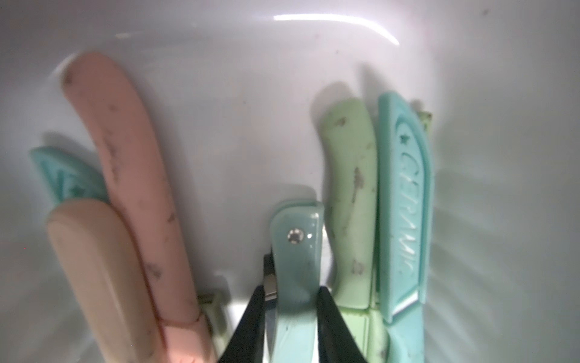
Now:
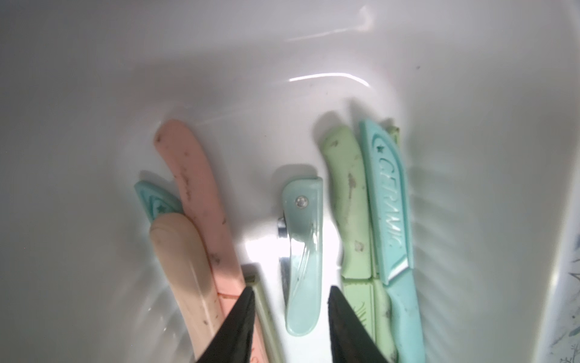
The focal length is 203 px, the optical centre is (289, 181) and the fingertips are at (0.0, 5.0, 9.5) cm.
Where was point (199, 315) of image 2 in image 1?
[122, 353]
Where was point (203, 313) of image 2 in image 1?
[128, 350]
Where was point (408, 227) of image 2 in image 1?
[425, 250]
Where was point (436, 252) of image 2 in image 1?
[455, 284]
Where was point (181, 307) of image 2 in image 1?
[97, 338]
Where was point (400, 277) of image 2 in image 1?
[407, 313]
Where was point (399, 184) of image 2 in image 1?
[421, 192]
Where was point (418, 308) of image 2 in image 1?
[424, 353]
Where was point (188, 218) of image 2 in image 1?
[113, 210]
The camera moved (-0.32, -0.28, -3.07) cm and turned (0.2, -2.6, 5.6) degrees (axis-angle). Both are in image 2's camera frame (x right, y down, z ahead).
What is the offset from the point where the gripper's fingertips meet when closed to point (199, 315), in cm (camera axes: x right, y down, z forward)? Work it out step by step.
Match in image 1: (122, 353)
Lens distortion: small
Corrected for the turn = (122, 353) rotated by (-0.2, 2.6, -5.6) degrees = (153, 363)
Parallax in y = 363 - 315 = 48 px
Pixels from centre = 363 - 181 = 182 px
Depth = (focal length * move down - pixels from centre * move ahead) / parallax = (203 * (-0.28) - 182 * (-3.07)) / 48 = (-56.84 - (-558.74)) / 48 = 501.9 / 48 = 10.5 cm
Right of the camera: about -4.7 cm
Down from the camera: about 6.5 cm
From the fingertips = (right, down, depth) - fingertips = (-4.7, 6.5, 10.5) - (0.0, 5.0, 9.5) = (-4.7, 1.5, 1.0) cm
Between the fingers? maybe
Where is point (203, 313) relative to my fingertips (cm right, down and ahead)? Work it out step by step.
Match in image 1: (128, 350)
Lens distortion: small
Corrected for the turn = (128, 350) rotated by (-0.2, 2.6, -5.6) degrees = (159, 360)
Parallax in y = 360 - 313 = 47 px
Pixels from centre = 360 - 181 = 179 px
Depth = (focal length * move down - pixels from centre * move ahead) / parallax = (203 * (-0.28) - 179 * (-3.07)) / 47 = (-56.84 - (-549.53)) / 47 = 492.69 / 47 = 10.5 cm
Right of the camera: about -4.5 cm
Down from the camera: about 6.4 cm
From the fingertips = (right, down, depth) - fingertips = (-4.5, 6.4, 10.5) - (0.0, 5.0, 9.5) = (-4.5, 1.4, 1.0) cm
Between the fingers? maybe
